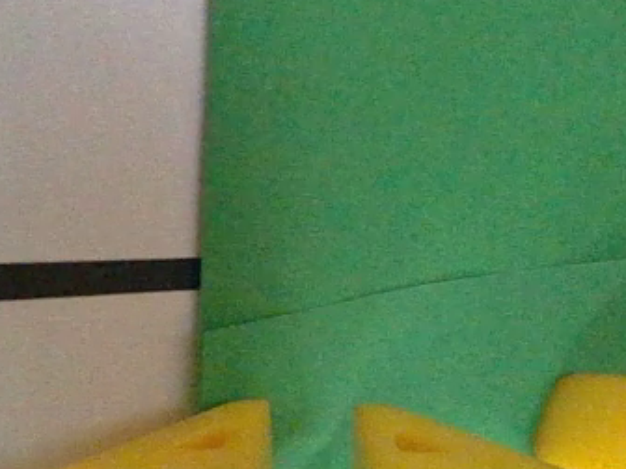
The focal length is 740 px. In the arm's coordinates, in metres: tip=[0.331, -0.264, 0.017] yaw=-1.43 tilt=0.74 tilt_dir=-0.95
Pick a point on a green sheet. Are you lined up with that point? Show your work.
Green sheet: pixel (470, 201)
Going straight down, the gripper lands at: (281, 420)
Offset right in the picture ≈ 0.037 m
Offset up in the picture ≈ 0.026 m
Picture right, in the arm's axes = (cos(yaw), sin(yaw)) = (cos(-1.43), sin(-1.43)) = (0.140, -0.990)
Picture up, in the arm's axes = (-sin(yaw), cos(yaw)) = (0.990, 0.140)
Move = offset right × picture right + offset up × picture up = 0.037 × (0.140, -0.990) + 0.026 × (0.990, 0.140) = (0.031, -0.033) m
Target = tip + move = (0.331, -0.264) + (0.031, -0.033) = (0.362, -0.297) m
Length of the move = √(0.031² + (-0.033)²) = 0.045 m
Lined up (within 0.02 m)? 0.045 ≥ 0.02, so no
